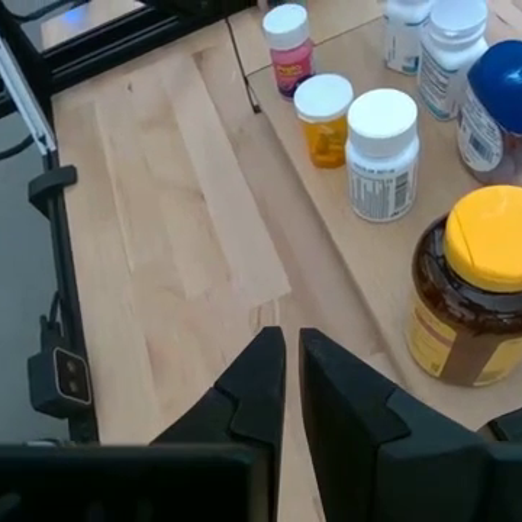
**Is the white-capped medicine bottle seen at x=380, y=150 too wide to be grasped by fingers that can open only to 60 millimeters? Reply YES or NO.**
NO

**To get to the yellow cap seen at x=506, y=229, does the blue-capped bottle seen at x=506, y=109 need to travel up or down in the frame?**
down

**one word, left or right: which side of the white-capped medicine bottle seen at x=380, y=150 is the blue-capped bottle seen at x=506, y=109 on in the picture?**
right

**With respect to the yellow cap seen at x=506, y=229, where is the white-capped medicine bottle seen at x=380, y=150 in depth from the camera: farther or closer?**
farther

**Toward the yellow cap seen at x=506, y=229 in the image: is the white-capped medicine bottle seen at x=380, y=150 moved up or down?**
down

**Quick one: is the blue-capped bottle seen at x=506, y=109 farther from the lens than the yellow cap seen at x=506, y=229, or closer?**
farther

